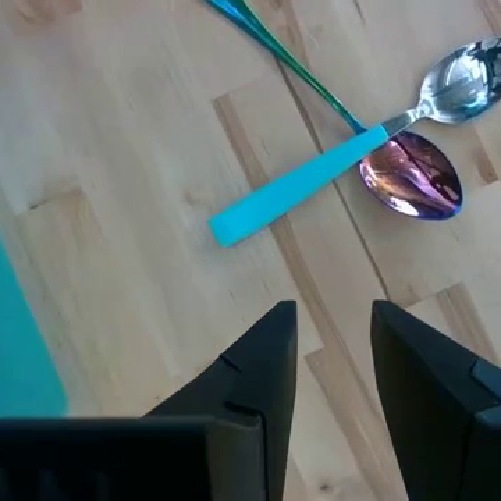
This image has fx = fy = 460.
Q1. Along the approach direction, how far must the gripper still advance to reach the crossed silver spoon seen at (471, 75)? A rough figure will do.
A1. 7 in

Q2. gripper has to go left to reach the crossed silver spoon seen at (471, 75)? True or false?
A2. false

